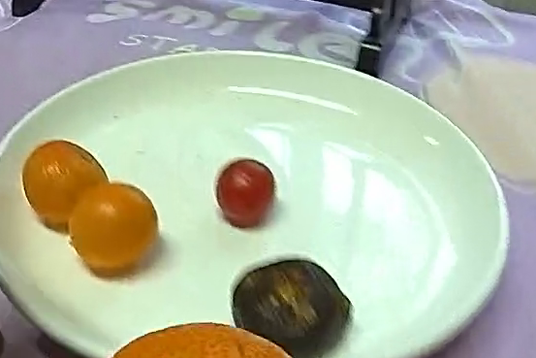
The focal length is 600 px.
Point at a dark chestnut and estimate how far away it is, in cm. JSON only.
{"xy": [292, 307], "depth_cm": 22.0}
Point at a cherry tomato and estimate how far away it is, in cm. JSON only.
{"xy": [245, 190], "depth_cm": 28.1}
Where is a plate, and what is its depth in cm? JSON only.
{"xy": [394, 185], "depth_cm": 31.7}
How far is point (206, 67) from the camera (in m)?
0.375
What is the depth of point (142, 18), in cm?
48.7
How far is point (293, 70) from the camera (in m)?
0.369
